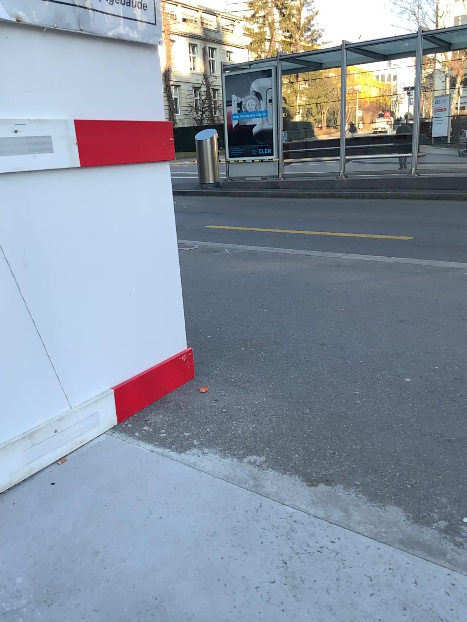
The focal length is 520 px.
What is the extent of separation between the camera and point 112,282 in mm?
1902

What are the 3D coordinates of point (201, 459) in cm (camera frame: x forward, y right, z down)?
(174, -10, 52)

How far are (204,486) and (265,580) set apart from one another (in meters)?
0.43

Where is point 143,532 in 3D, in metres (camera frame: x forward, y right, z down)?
(1.41, -0.24, 0.62)

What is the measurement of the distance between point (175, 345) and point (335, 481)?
3.10ft

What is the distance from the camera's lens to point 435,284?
149 inches

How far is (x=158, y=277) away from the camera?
211cm

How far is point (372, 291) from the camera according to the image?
366cm

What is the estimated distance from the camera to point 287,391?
7.27ft

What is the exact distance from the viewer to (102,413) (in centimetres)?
191

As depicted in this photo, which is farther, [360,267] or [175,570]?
[360,267]

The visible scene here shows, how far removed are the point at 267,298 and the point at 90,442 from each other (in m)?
1.96

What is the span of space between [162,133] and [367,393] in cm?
133

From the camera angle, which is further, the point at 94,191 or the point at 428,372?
the point at 428,372

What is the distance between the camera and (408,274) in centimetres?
409

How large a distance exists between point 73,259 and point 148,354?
0.55 m

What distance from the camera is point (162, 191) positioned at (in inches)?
80.8

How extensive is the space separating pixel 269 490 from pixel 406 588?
19.1 inches

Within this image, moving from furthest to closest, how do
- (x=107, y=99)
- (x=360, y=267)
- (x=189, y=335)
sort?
(x=360, y=267), (x=189, y=335), (x=107, y=99)

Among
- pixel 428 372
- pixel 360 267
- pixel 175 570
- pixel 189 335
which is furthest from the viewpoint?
pixel 360 267

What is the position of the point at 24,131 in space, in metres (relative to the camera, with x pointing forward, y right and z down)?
(1.50, -0.61, -0.50)

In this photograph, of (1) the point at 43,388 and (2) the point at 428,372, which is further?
(2) the point at 428,372

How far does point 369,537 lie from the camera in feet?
4.43
